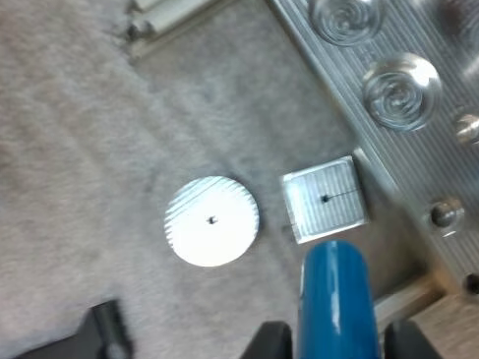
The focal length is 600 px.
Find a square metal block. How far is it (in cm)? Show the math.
Position in the image: (322, 194)
Edge pixels: (288, 210), (359, 189)
Apparent span = √((359 - 288)² + (210 - 189)²) = 74 px
Physical span ≈ 4.1 cm
Distance = focal length · physical span / apparent span = 600 · 4.1 / 74 = 33.2 cm
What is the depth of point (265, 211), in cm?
35.9
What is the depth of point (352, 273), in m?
0.14
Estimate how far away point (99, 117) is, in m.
0.36
